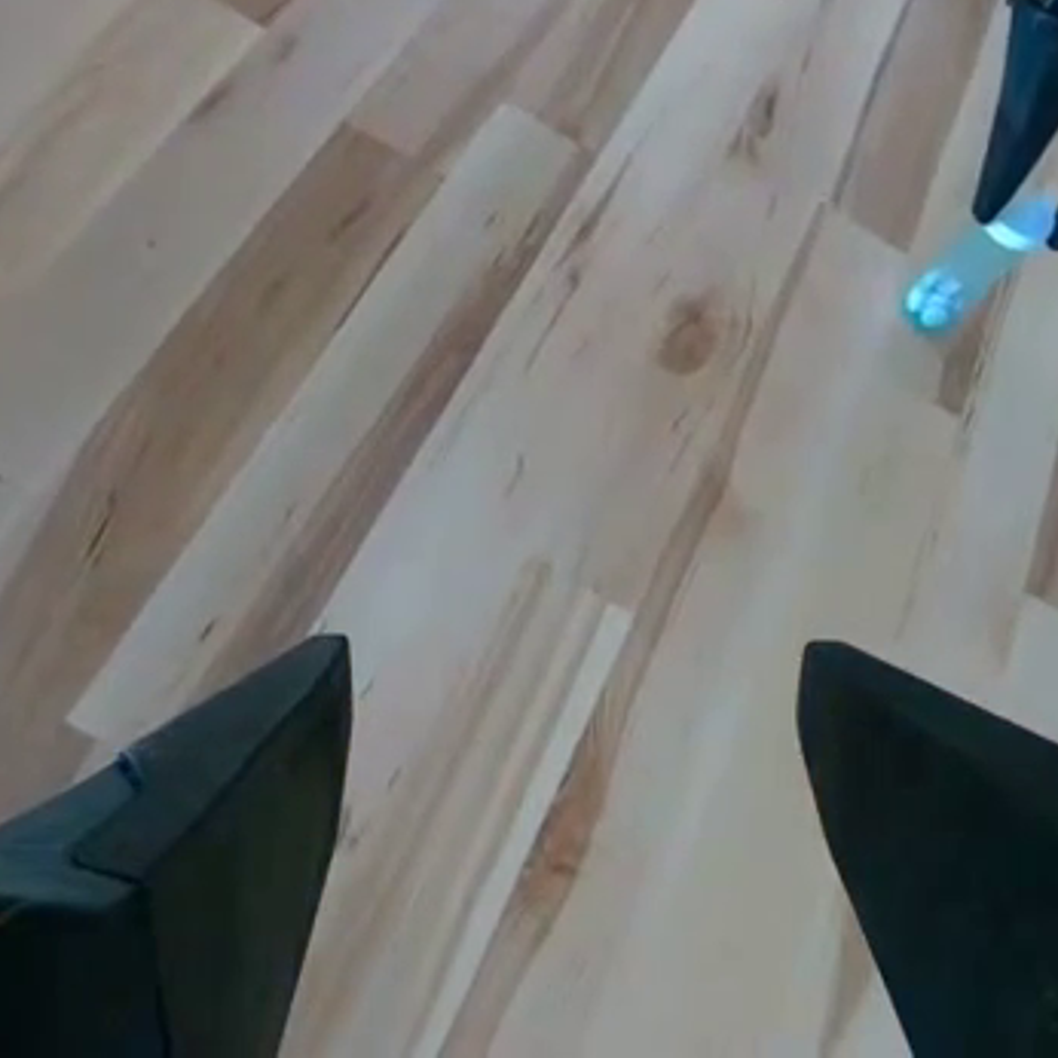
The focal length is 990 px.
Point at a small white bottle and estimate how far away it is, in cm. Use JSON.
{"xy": [976, 261], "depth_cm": 36.9}
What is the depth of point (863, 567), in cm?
35.7
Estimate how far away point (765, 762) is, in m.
0.321
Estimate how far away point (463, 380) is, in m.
0.341
